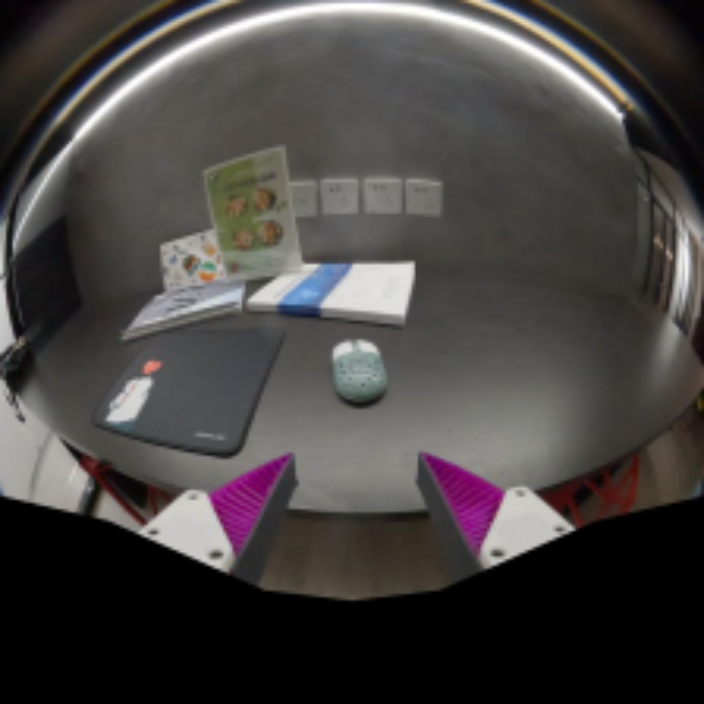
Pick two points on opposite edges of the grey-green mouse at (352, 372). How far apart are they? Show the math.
True span ≈ 5.8 cm
Edge pixels: (334, 372), (385, 372)
Apparent span = 385 - 334 = 51 px
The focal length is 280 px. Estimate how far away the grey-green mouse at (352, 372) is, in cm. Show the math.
Depth = focal length × true span / apparent span = 280 × 5.8 / 51 = 31.8 cm
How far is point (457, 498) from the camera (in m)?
0.100
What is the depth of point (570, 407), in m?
0.270
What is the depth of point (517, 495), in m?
0.087
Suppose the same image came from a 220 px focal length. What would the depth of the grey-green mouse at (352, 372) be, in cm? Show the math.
Depth = focal length × true span / apparent span = 220 × 5.8 / 51 = 25.0 cm
